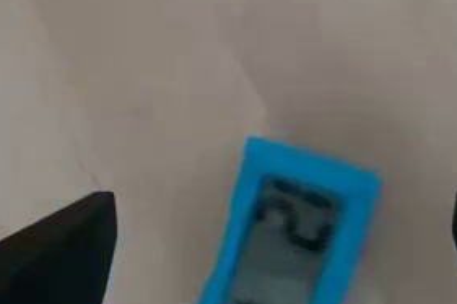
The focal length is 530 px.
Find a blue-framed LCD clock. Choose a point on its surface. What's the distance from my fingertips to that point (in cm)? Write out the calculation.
Where the fingertips would meet: pixel (292, 213), depth ≈ 10.9 cm
Blue-framed LCD clock: pixel (303, 200), depth ≈ 13.4 cm
Forward = object depth − fingertip depth = 13.4 − 10.9 = 2.5 cm
Right of the fingertips ≈ 0.5 cm
Down from the fingertips ≈ 0.1 cm
Total distance = √(forward² + right² + down²) = √(2.5² + 0.5² + 0.1²) = 2.6 cm
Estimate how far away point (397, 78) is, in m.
0.14
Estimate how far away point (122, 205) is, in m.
0.16
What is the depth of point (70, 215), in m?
0.09
